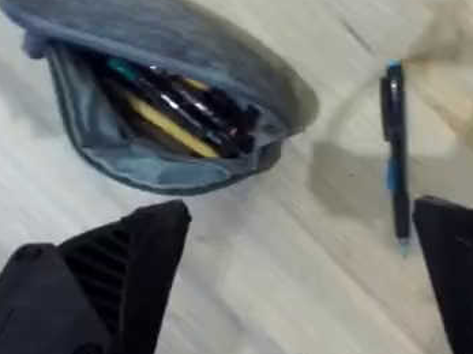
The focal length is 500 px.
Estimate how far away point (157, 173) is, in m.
0.351
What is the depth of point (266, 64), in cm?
35.7
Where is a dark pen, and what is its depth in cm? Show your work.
Position in the image: (393, 81)
Edge pixels: (391, 63), (400, 249)
Size in the image = sqrt((400 - 391)**2 + (249 - 63)**2) = 186 px
True size ~ 14.1 cm
Depth = focal length * true size / size in the image = 500 * 14.1 / 186 = 37.9 cm
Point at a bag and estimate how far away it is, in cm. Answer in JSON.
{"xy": [90, 11], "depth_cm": 32.0}
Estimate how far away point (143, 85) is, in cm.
37.6
